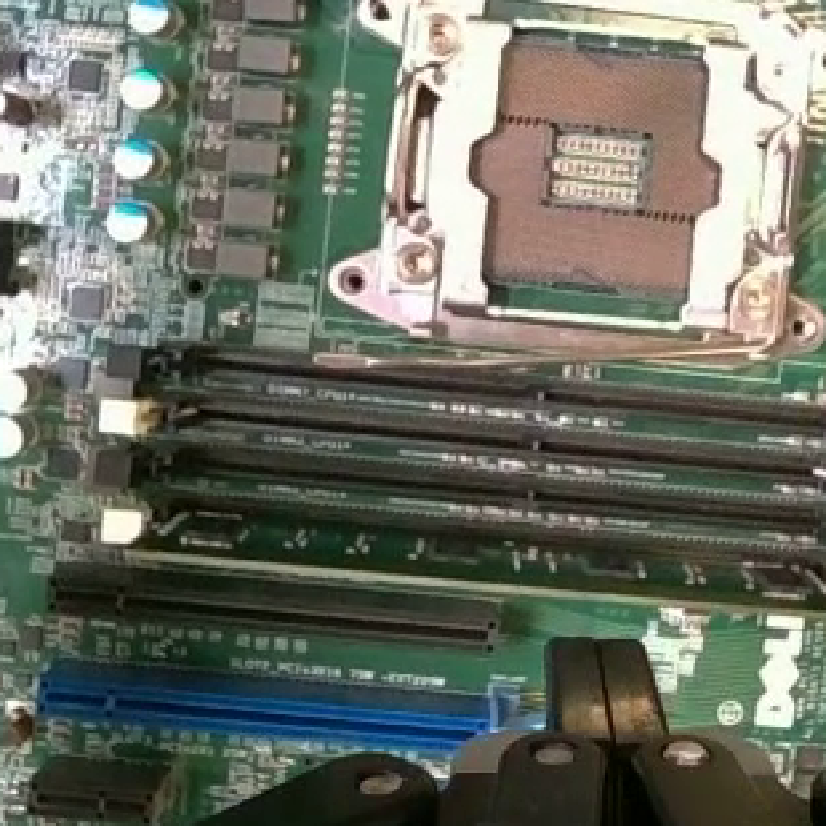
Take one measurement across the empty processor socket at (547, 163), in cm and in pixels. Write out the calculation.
Physical span ~ 8.2 cm
Endpoints: (391, 147), (794, 190)
Span in pixels = sqrt((794 - 391)**2 + (190 - 147)**2) = 405 px
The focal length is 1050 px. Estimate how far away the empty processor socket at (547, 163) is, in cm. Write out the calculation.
Depth = focal length * physical span / span in pixels = 1050 * 8.2 / 405 = 21.3 cm
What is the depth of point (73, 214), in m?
0.214
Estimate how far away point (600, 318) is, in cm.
21.4
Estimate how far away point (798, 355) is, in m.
0.219
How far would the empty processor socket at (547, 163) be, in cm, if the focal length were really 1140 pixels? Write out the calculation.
Depth = focal length * physical span / span in pixels = 1140 * 8.2 / 405 = 23.1 cm
